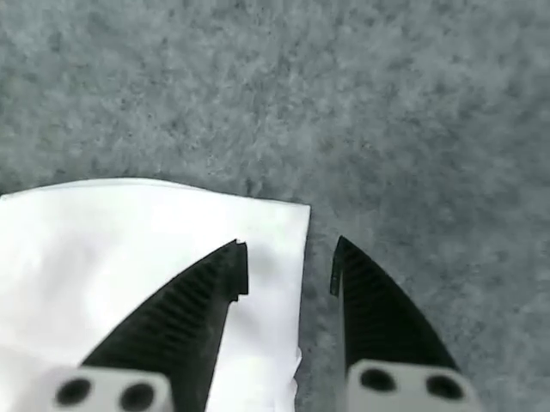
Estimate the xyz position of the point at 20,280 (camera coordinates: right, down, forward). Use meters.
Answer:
(-0.088, 0.028, 0.137)

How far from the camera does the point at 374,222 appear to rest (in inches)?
5.75

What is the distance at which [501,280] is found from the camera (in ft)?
0.510

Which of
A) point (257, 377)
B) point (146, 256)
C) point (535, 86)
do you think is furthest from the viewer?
point (257, 377)

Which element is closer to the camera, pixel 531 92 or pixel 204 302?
pixel 204 302

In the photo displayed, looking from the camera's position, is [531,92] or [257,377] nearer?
[531,92]

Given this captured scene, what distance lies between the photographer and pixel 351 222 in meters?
0.146

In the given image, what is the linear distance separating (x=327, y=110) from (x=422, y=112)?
1.21 inches

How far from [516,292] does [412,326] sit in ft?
0.314

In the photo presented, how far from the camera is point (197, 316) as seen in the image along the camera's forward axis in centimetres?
9.6

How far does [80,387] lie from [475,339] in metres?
0.159

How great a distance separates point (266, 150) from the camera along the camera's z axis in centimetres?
13.5

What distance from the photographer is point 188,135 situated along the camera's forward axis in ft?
0.436

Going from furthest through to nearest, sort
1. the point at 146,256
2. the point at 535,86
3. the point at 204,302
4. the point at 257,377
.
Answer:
the point at 257,377 > the point at 146,256 > the point at 535,86 > the point at 204,302

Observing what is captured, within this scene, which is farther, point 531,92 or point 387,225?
point 387,225

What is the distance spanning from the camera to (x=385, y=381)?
74 mm

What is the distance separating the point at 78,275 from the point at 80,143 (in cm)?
4.7

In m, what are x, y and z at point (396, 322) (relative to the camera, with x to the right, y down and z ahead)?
(0.029, 0.028, 0.091)

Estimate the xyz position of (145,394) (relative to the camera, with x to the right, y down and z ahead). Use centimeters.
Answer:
(-2.3, 3.6, 7.3)

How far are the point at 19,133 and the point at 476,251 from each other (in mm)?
171

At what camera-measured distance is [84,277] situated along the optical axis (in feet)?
0.467

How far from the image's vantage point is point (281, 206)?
14.1 centimetres

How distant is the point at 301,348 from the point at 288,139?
0.098m
